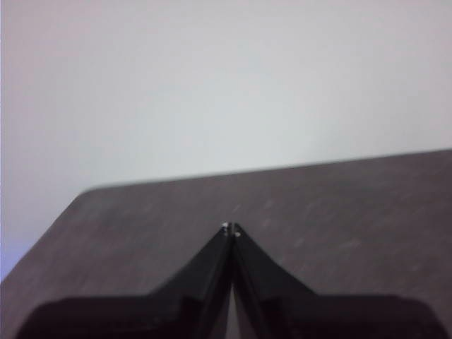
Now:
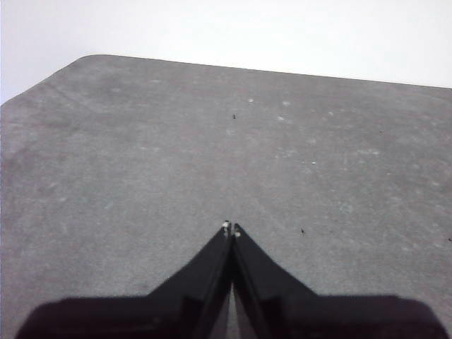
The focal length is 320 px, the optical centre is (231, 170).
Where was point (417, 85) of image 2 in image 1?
[382, 157]
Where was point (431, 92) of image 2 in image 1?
[396, 162]
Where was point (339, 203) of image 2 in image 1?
hidden
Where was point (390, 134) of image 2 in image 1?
[366, 220]
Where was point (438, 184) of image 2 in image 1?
[417, 269]
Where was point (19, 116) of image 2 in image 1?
[32, 278]
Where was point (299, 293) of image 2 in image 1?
on the gripper
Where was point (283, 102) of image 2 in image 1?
[266, 205]
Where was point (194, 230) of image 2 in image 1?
out of view
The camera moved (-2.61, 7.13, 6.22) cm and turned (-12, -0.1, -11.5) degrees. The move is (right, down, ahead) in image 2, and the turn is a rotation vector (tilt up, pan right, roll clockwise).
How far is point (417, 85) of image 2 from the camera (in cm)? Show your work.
Match in image 1: (382, 157)
Lens distortion: small
Corrected for the turn = (382, 157) rotated by (12, 0.1, 11.5) degrees = (392, 120)
Shift in y = 120 - 85 = 35 px
Pixels from centre = 120 - 170 = -50 px
Depth = (focal length * move down - pixels from centre * move ahead) / shift = (320 * 7.13 - (-50) * 6.22) / 35 = (2281.6 - (-311)) / 35 = 2592.6 / 35 = 74.1 cm
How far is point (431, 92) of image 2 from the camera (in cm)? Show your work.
Match in image 1: (396, 162)
Lens distortion: small
Corrected for the turn = (396, 162) rotated by (12, 0.1, 11.5) degrees = (404, 128)
Shift in y = 128 - 92 = 36 px
Pixels from centre = 128 - 170 = -42 px
Depth = (focal length * move down - pixels from centre * move ahead) / shift = (320 * 7.13 - (-42) * 6.22) / 36 = (2281.6 - (-261.24)) / 36 = 2542.84 / 36 = 70.6 cm
